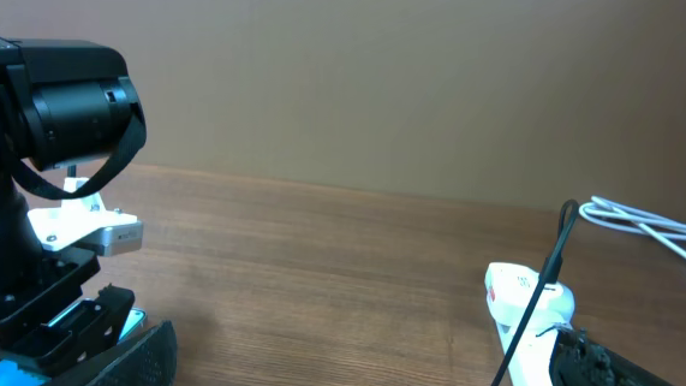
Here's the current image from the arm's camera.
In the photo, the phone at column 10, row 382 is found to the left of the gripper.
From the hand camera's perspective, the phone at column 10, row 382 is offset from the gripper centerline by 6 inches down.
